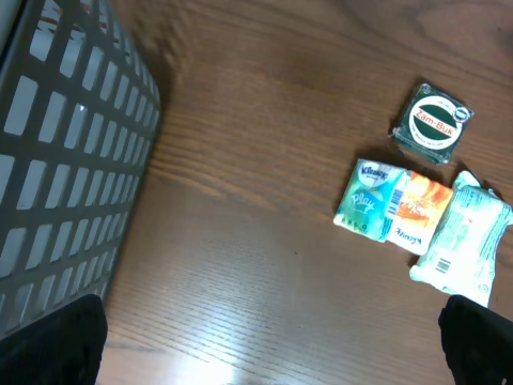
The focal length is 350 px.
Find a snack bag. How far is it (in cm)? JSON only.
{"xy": [428, 196], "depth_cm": 35.1}
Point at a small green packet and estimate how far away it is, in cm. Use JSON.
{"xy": [436, 117], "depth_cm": 35.8}
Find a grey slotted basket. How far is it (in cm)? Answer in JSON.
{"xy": [26, 229], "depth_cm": 18.8}
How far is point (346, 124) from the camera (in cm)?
38.4
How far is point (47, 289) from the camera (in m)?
0.232
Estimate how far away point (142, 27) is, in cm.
39.3
